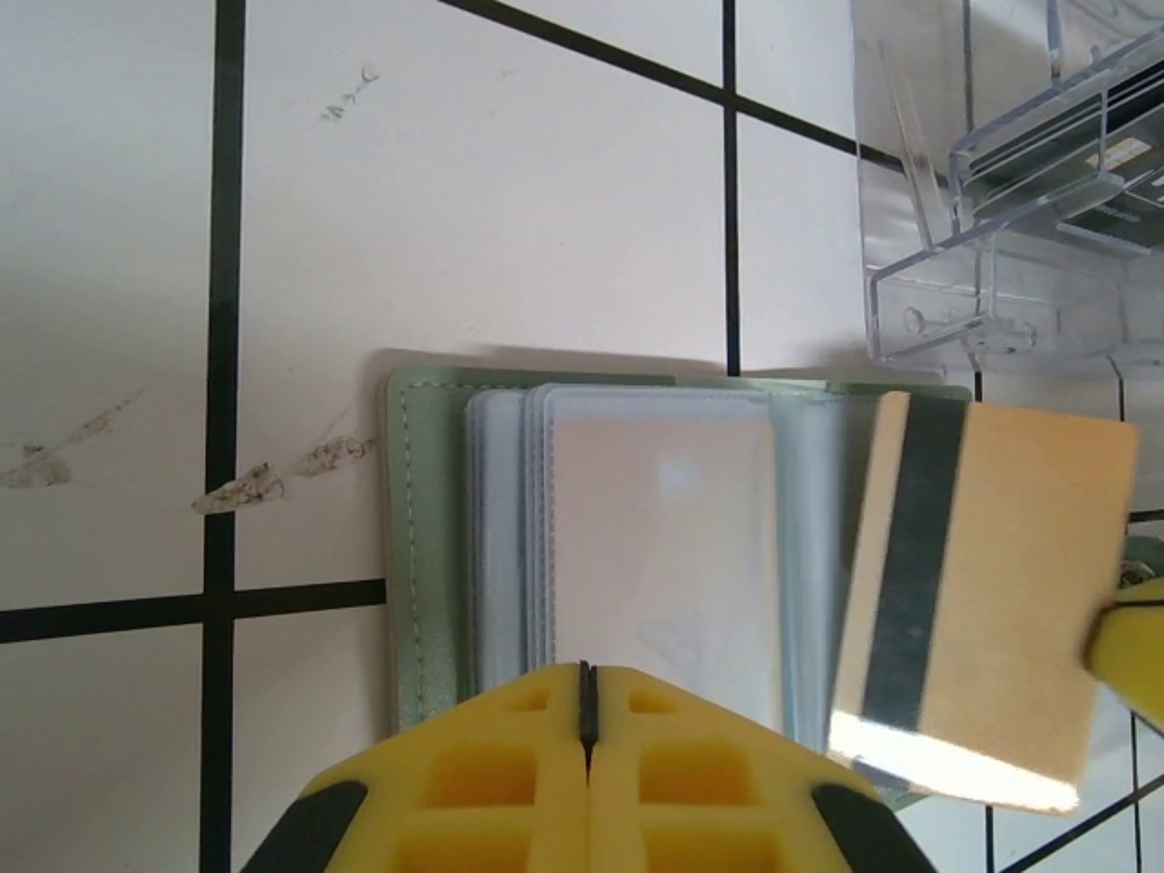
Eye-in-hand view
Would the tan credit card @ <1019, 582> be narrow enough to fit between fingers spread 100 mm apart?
Yep.

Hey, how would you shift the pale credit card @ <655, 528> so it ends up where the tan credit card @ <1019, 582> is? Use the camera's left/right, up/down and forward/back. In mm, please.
79 mm to the right / 14 mm down / 21 mm forward.

